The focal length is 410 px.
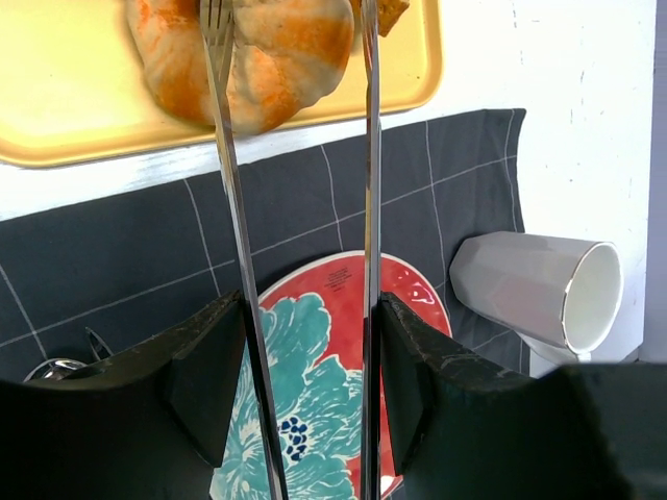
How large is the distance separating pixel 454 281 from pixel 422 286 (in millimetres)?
57

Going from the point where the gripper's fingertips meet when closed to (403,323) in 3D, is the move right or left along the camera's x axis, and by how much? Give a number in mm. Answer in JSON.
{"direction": "right", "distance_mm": 26}

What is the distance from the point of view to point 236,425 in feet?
0.870

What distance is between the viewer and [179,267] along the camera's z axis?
0.244m

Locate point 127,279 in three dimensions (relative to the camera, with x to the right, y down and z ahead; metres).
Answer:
(-0.112, 0.015, 0.230)

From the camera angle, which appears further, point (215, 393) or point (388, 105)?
point (388, 105)

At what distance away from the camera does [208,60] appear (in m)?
0.198

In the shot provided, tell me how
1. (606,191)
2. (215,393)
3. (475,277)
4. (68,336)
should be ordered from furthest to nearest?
(606,191) → (475,277) → (68,336) → (215,393)

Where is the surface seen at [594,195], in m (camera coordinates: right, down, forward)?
(0.320, -0.070, 0.483)

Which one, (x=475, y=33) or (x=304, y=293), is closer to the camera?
(x=304, y=293)

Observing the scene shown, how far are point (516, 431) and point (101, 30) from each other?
248 millimetres

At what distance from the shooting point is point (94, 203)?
0.215 meters

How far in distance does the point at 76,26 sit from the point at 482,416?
9.65 inches

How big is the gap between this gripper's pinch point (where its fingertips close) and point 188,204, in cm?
12.7

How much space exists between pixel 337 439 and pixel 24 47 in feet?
1.030

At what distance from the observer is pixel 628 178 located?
52.1 centimetres

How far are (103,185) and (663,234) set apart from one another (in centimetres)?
68.5

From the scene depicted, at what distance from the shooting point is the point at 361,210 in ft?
1.006

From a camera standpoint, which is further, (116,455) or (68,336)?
(68,336)

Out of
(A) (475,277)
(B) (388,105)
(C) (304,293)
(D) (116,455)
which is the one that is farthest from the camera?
(A) (475,277)

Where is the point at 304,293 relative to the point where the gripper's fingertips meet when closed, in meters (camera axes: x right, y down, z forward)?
(-0.008, 0.009, 0.124)

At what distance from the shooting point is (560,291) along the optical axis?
10.70 inches

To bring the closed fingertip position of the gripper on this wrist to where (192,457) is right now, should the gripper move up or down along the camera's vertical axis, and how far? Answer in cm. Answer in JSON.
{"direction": "down", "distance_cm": 2.8}

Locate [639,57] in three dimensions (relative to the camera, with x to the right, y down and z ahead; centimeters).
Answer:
(37.7, -23.6, 48.7)

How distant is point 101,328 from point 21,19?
157mm

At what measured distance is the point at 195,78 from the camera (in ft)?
0.653

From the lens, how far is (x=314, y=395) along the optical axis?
0.993 feet
